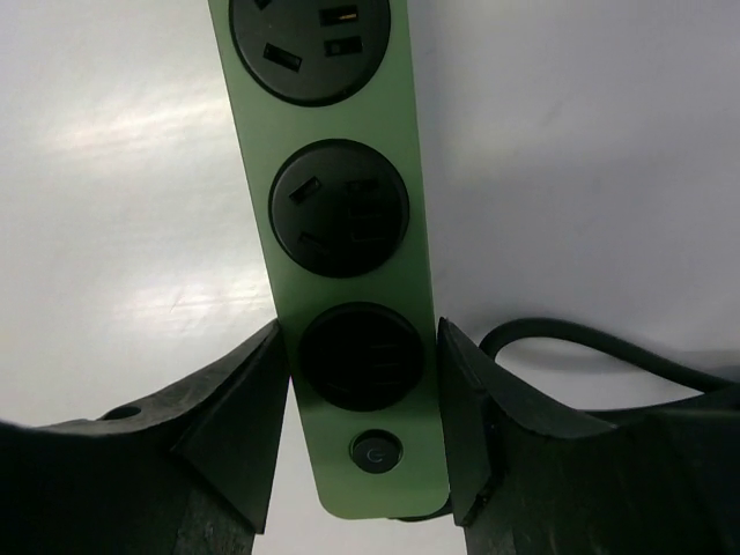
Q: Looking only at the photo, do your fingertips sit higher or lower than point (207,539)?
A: higher
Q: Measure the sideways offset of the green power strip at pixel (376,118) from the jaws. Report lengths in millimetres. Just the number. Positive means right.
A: 5
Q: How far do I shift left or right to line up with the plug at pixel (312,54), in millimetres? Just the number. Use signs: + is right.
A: -10
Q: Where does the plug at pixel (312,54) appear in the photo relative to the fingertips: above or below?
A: above
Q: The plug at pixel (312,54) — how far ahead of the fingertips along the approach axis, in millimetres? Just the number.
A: 20
